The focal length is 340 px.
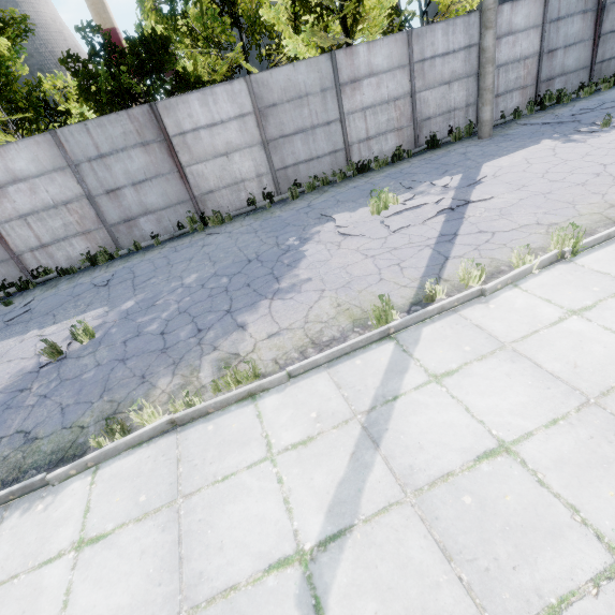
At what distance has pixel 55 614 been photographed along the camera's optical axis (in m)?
2.78

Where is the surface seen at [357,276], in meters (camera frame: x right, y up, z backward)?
(0.93, 0.56, -6.35)

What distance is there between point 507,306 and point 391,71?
11.1m

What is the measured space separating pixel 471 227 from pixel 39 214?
39.9 ft

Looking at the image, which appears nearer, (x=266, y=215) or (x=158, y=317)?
(x=158, y=317)

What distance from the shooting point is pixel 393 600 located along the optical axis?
91.4 inches

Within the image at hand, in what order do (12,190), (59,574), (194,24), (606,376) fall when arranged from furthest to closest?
(194,24)
(12,190)
(606,376)
(59,574)

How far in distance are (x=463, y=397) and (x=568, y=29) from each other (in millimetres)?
17933

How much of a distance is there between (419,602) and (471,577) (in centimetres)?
41

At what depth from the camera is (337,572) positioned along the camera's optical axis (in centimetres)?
254

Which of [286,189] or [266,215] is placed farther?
[286,189]

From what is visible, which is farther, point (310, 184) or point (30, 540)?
point (310, 184)

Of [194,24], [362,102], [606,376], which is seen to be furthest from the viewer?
[194,24]

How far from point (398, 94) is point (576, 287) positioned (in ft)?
35.7

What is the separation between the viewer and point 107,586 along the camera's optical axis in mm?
2865

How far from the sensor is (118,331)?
689 centimetres

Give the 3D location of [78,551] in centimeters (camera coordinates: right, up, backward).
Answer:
(-217, -232, -320)

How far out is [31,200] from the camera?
10.5 m

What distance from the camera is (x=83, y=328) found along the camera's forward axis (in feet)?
22.2

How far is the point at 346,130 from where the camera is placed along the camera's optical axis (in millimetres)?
12427

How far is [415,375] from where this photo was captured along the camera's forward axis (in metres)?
4.00

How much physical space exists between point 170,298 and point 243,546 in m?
5.77

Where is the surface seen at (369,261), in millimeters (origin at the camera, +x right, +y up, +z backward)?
(1220, 891, -6735)
